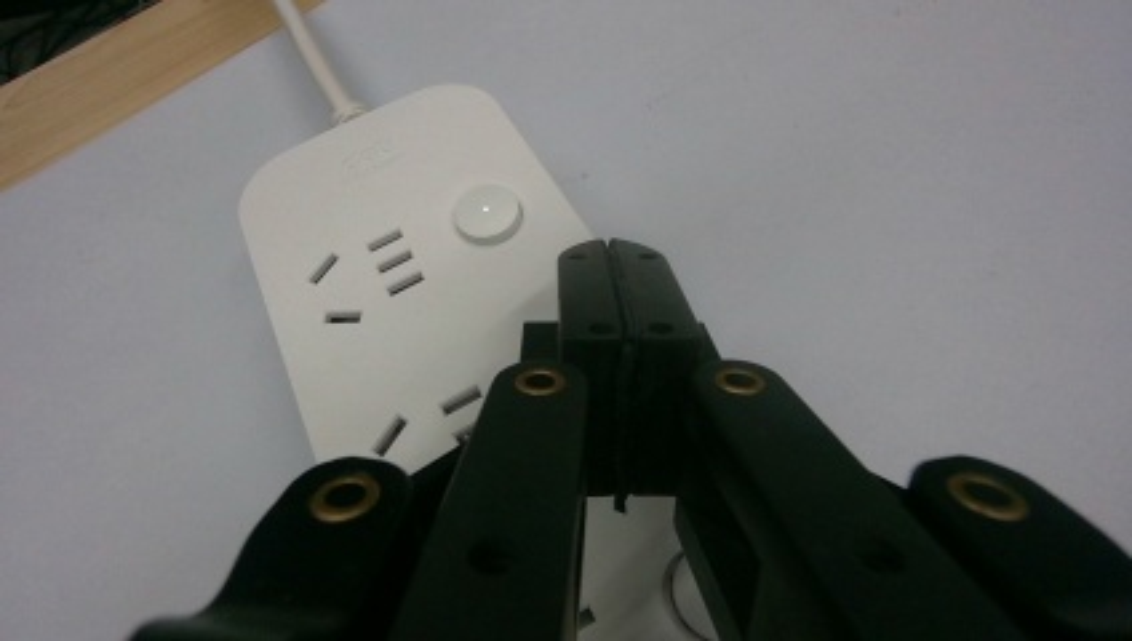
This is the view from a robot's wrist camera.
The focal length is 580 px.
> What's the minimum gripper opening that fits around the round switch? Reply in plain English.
The width of the round switch is 0.6 in.
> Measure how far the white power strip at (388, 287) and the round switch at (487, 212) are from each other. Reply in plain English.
Straight-line distance, the white power strip to the round switch: 1.0 in.
